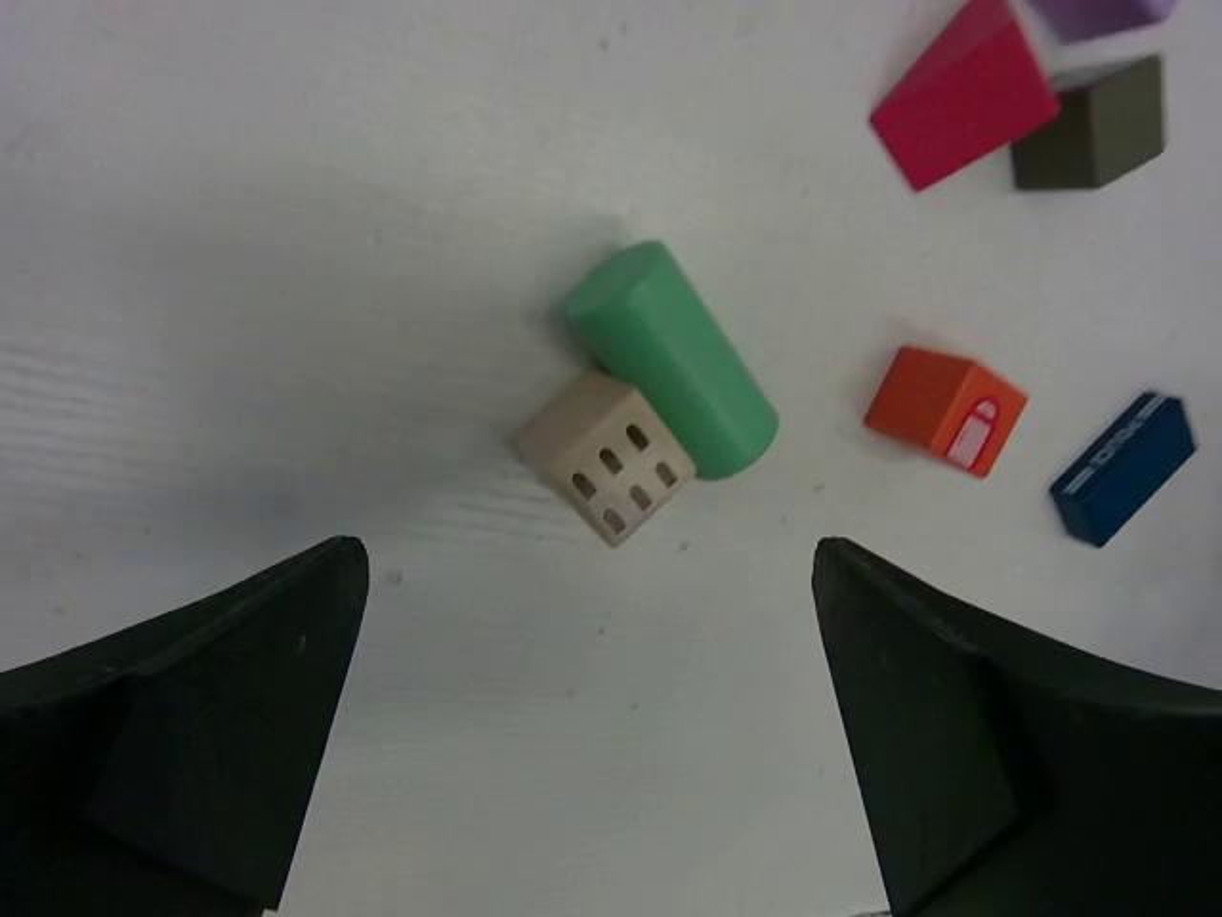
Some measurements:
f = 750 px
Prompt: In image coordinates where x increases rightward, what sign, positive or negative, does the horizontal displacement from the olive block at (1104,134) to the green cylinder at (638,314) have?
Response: Negative

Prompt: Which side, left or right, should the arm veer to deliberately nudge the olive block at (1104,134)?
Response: Right

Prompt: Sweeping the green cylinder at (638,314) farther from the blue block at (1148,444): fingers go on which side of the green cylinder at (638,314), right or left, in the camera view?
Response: Right

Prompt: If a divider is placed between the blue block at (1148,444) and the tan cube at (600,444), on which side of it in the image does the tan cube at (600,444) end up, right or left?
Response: Left

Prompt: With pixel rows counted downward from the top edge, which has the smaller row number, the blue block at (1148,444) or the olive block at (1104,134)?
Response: The olive block

